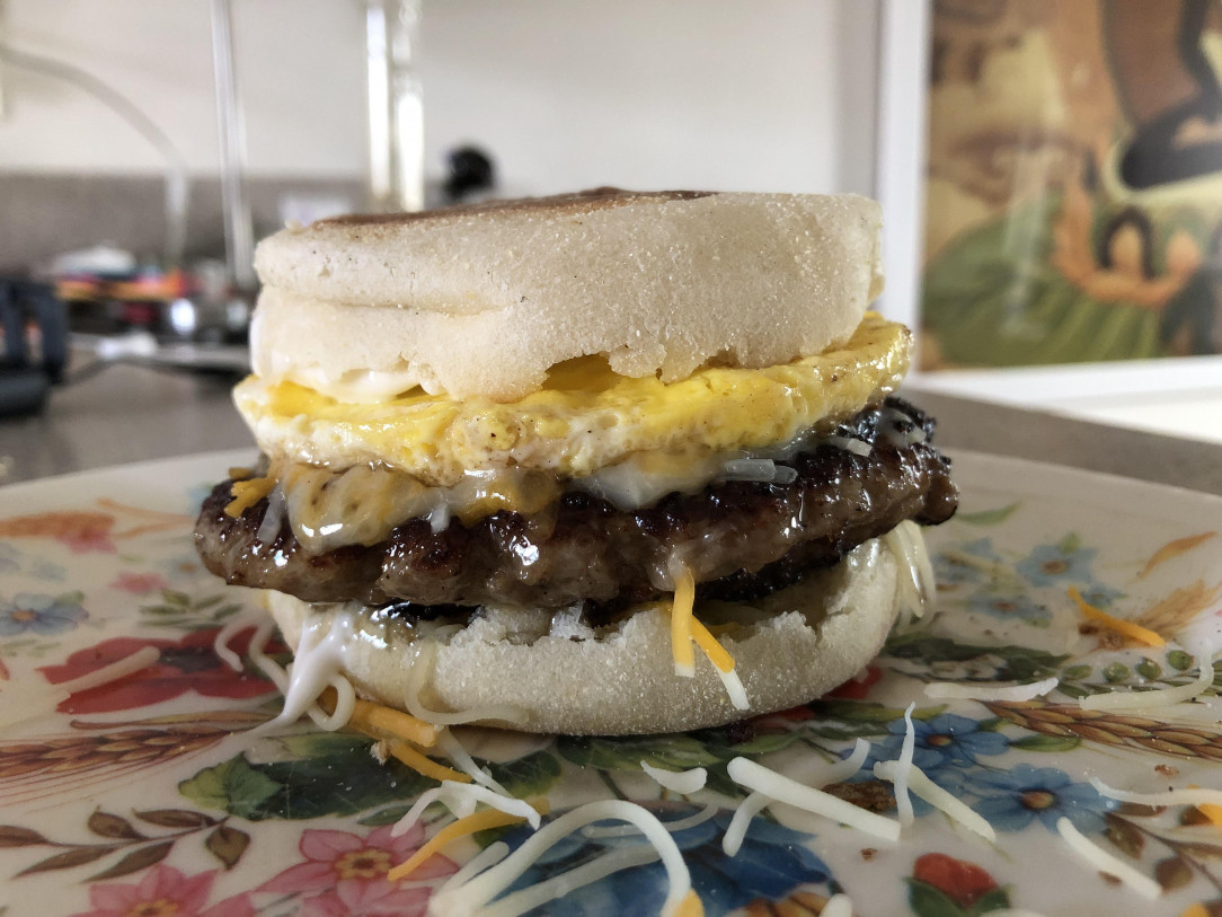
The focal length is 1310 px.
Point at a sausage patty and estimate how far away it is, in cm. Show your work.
Position in the image: (611, 538)
Opposite edges: (220, 575), (954, 490)
Apparent size = √((954 − 220)² + (575 − 490)²) = 739 px
Actual size ≈ 10.0 cm
Distance = focal length × actual size / apparent size = 1310 × 10.0 / 739 = 17.7 cm
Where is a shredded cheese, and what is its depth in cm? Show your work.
Position in the image: (811, 799)
Opposite edges: (728, 766), (899, 834)
Apparent size = √((899 − 728)² + (834 − 766)²) = 184 px
Actual size ≈ 2.3 cm
Distance = focal length × actual size / apparent size = 1310 × 2.3 / 184 = 16.4 cm
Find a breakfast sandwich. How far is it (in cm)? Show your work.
Position in the image: (581, 457)
Opposite edges: (207, 500), (935, 451)
Apparent size = √((935 − 207)² + (500 − 451)²) = 730 px
Actual size ≈ 10.1 cm
Distance = focal length × actual size / apparent size = 1310 × 10.1 / 730 = 18.1 cm
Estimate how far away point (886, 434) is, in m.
0.202
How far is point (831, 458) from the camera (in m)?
0.188
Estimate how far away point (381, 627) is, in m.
0.190
